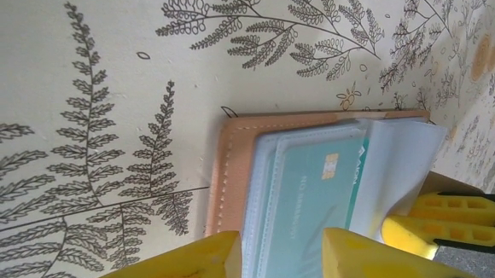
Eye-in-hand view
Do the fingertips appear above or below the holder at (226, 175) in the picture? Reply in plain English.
In the picture, the fingertips are below the holder at (226, 175).
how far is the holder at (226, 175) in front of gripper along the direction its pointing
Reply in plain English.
Moving straight along its axis, the tool tip reaches the level of the holder at (226, 175) after 22 mm.
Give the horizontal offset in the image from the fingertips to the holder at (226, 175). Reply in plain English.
Measured left/right from the fingertips, the holder at (226, 175) sits 18 mm left.
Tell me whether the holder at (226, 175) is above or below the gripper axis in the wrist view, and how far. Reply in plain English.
In the tool frame, the up-or-down offset from the tool line to the holder at (226, 175) is 9 mm up.
